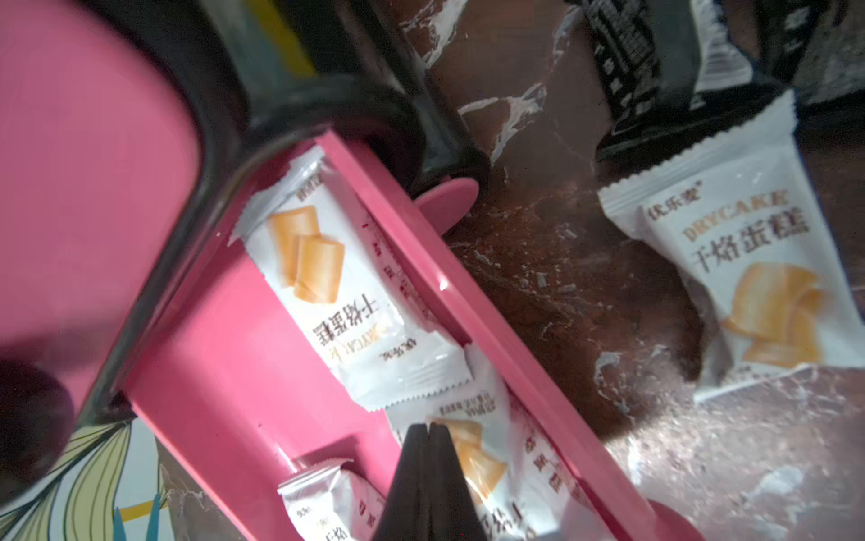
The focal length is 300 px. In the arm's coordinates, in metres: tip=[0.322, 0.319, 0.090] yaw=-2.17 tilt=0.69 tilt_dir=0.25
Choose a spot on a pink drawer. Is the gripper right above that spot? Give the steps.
Pink drawer: at (224, 365)
Spot straight below the gripper: (503, 366)
Gap right in the image ≈ -0.128 m
Gap up in the image ≈ -0.002 m
Image right, in the arm's axes = (cos(yaw), sin(yaw)) = (cos(-2.17), sin(-2.17)) = (-0.564, -0.826)
Image up, in the arm's axes = (-sin(yaw), cos(yaw)) = (0.826, -0.564)
Move = gap right * image right + gap up * image up = -0.128 * (-0.564, -0.826) + (-0.002) * (0.826, -0.564) = (0.071, 0.107) m
Target = tip + move = (0.322, 0.319) + (0.071, 0.107) = (0.393, 0.426) m
Length of the move = sqrt(0.071^2 + 0.107^2) = 0.128 m
Lined up (within 0.02 m)? 0.128 >= 0.02, so no
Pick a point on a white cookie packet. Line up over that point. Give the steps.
White cookie packet: at (496, 450)
Spot straight below the gripper: (503, 366)
Gap right in the image ≈ 0.018 m, after correcting for the viewing angle (in raw pixels, the point is left of the landing spot)
Gap up in the image ≈ -0.003 m
Image right, in the arm's axes = (cos(yaw), sin(yaw)) = (cos(-2.17), sin(-2.17)) = (-0.564, -0.826)
Image up, in the arm's axes = (-sin(yaw), cos(yaw)) = (0.826, -0.564)
Move = gap right * image right + gap up * image up = 0.018 * (-0.564, -0.826) + (-0.003) * (0.826, -0.564) = (-0.013, -0.013) m
Target = tip + move = (0.322, 0.319) + (-0.013, -0.013) = (0.309, 0.306) m
Length of the move = sqrt((-0.013)^2 + (-0.013)^2) = 0.018 m
Lined up before the move (within 0.02 m)? 0.018 < 0.02, so yes
